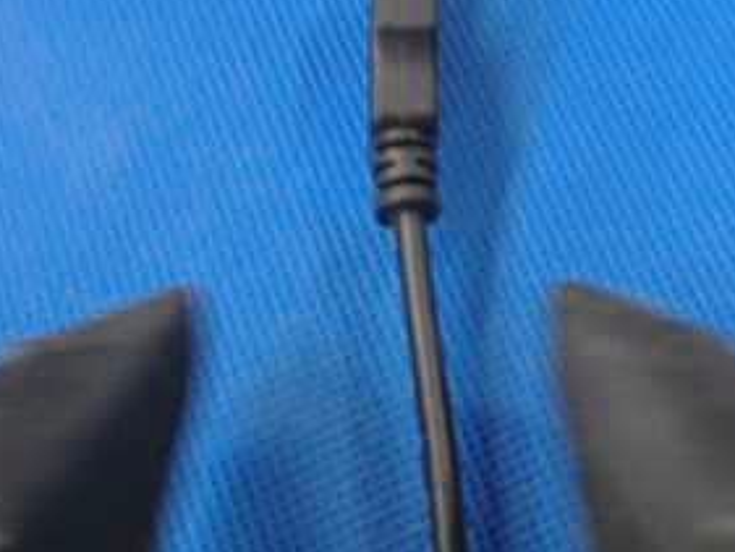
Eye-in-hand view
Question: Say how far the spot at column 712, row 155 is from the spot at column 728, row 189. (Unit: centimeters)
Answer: approx. 0.5cm

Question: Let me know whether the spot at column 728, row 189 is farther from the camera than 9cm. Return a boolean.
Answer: true

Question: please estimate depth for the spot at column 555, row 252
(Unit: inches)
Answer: approx. 7.5in

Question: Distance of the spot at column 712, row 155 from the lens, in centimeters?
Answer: approx. 19.4cm

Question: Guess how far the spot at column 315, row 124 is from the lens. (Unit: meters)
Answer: approx. 0.200m

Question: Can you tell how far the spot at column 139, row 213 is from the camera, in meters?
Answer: approx. 0.195m

